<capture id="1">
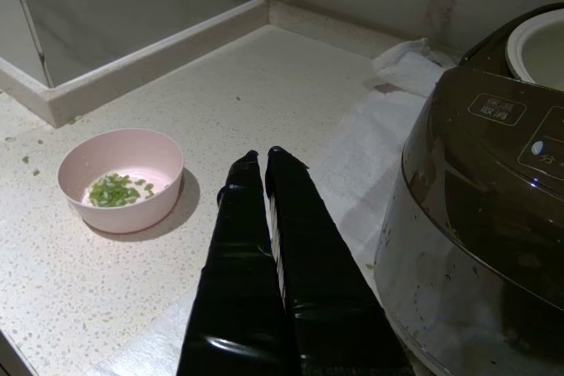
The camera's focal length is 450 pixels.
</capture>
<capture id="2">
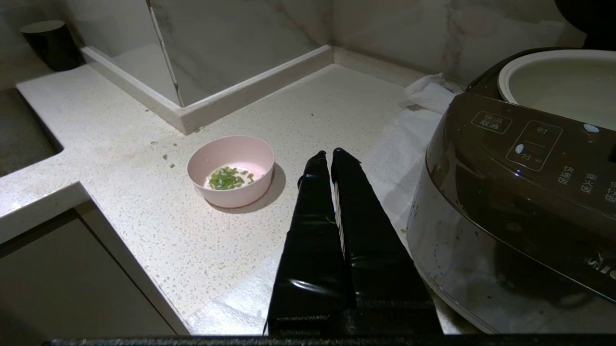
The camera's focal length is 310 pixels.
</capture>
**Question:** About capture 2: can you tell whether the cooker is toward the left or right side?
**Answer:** right

